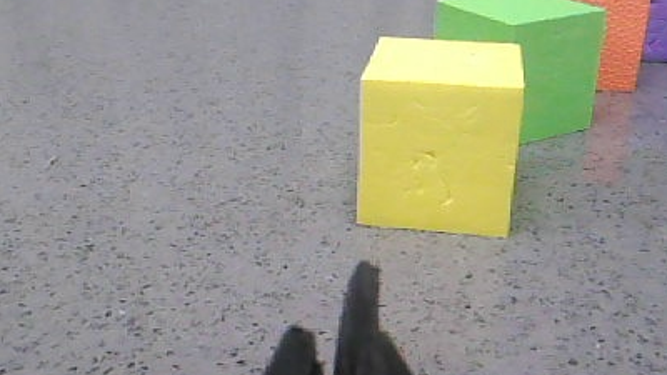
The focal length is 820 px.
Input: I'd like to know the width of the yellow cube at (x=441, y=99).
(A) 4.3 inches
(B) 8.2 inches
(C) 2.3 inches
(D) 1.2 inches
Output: C
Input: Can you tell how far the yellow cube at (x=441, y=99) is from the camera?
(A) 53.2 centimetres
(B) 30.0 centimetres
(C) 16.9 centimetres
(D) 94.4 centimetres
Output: B
